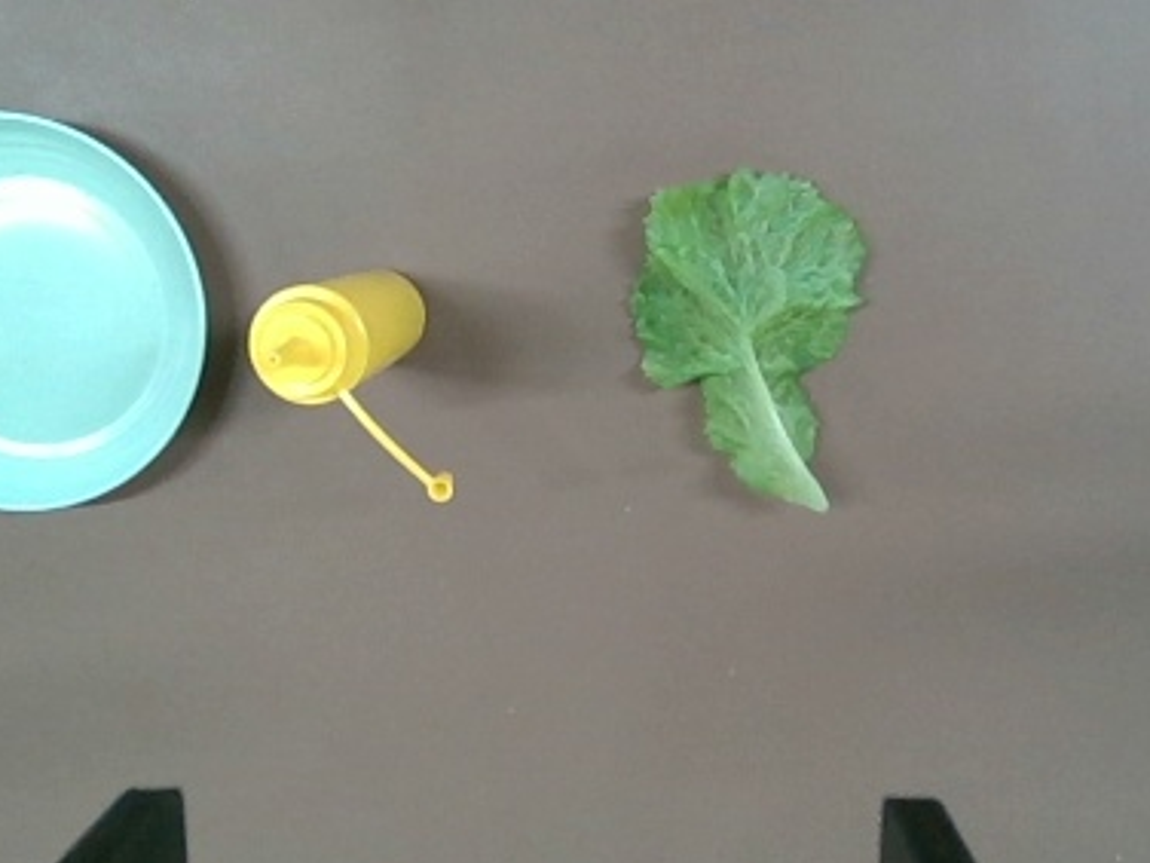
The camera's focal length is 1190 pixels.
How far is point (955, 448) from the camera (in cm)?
61.7
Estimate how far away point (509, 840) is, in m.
0.66
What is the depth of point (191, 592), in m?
0.63
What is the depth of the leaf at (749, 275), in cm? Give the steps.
Real span ≈ 13.7 cm
Endpoints: (722, 447), (766, 175)
Apparent span = √((766 - 722)² + (447 - 175)²) = 276 px
Distance from the camera = focal length · real span / apparent span = 1190 · 13.7 / 276 = 59.1 cm
